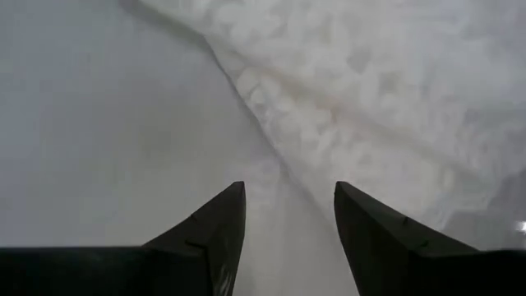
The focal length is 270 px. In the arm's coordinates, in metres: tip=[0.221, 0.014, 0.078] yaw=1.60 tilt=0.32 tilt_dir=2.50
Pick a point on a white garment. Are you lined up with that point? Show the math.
White garment: at (379, 81)
Spot straight below the gripper: (261, 165)
Gap right in the image ≈ 0.082 m
Gap up in the image ≈ 0.056 m
Image right, in the arm's axes = (cos(yaw), sin(yaw)) = (cos(1.60), sin(1.60)) = (-0.029, 1.000)
Image up, in the arm's axes = (-sin(yaw), cos(yaw)) = (-1.000, -0.029)
Move = gap right * image right + gap up * image up = 0.082 * (-0.029, 1.000) + 0.056 * (-1.000, -0.029) = (-0.058, 0.080) m
Goal = tip + move = (0.221, 0.014) + (-0.058, 0.080) = (0.163, 0.094) m
Distance to move = sqrt((-0.058)^2 + 0.080^2) = 0.099 m
Lined up (within 0.02 m)? 0.099 >= 0.02, so no
